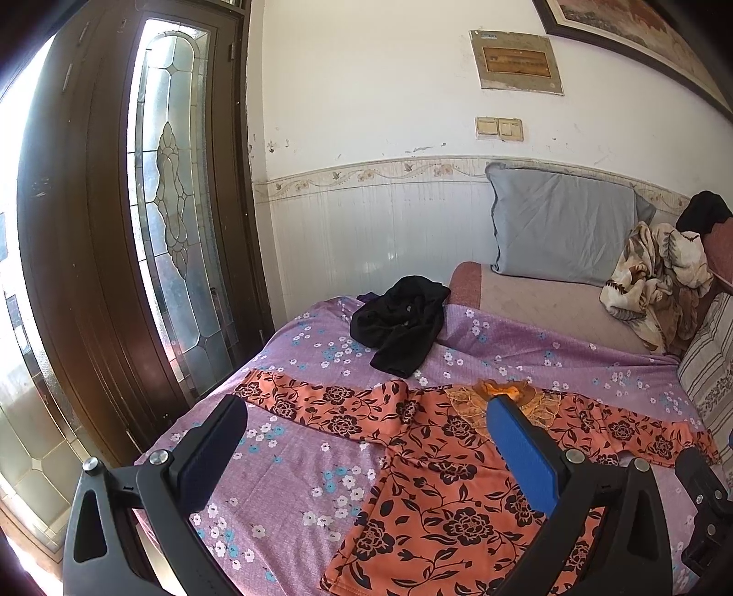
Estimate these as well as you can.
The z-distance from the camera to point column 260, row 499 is 37.8 centimeters.
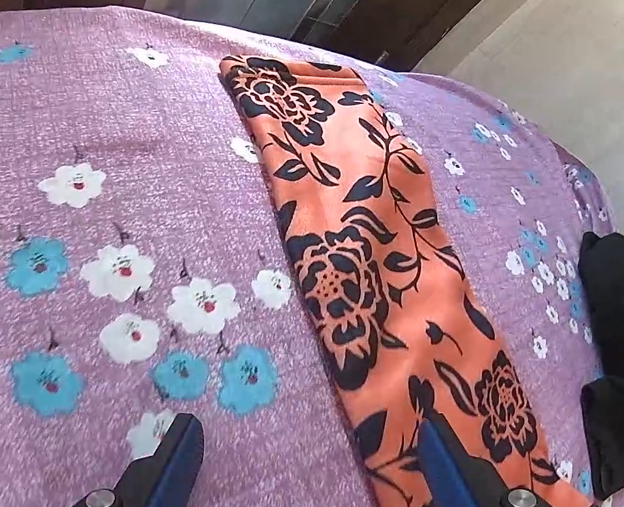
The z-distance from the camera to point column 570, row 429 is 22.4 centimeters.
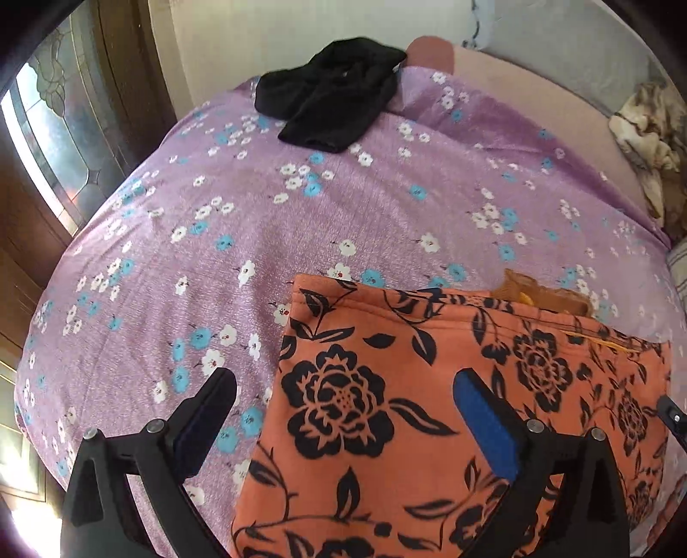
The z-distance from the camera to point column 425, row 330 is 19.1 centimeters.
